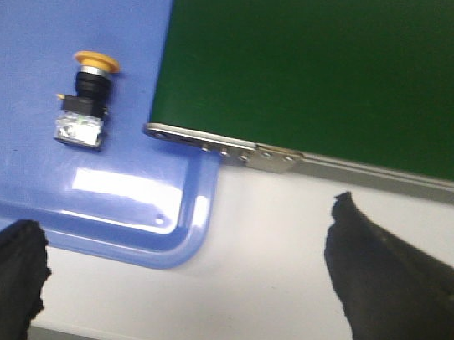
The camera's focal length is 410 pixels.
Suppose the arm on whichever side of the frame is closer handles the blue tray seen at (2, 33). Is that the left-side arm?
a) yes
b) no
a) yes
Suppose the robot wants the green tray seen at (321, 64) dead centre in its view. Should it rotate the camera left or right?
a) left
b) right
b) right
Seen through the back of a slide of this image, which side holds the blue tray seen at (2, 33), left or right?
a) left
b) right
b) right
